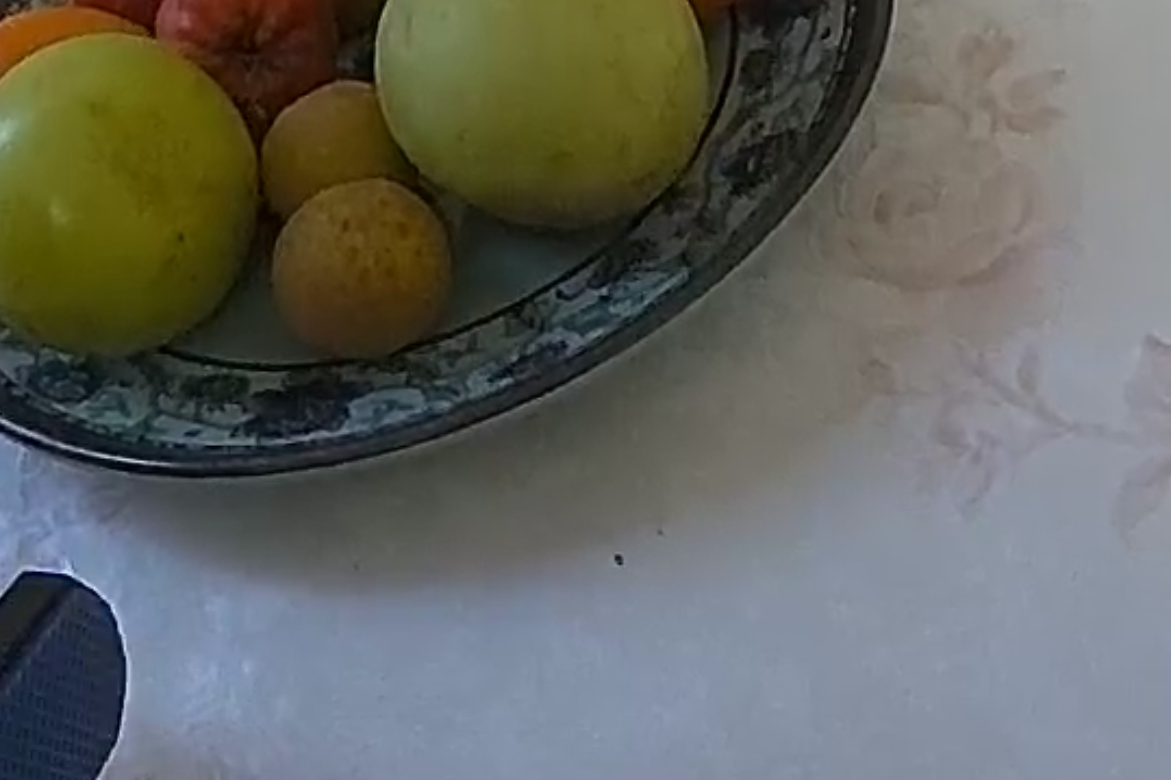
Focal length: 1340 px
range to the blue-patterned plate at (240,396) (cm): 17.8
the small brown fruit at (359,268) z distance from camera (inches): 6.8
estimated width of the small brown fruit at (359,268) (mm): 24
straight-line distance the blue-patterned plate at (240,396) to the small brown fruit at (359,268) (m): 0.027
